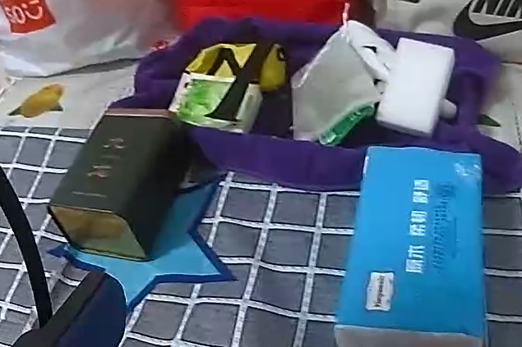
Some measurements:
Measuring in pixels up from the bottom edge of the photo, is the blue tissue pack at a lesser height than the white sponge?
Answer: Yes
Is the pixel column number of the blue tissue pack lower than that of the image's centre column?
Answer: No
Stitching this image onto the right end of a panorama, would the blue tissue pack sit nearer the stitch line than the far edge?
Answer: No
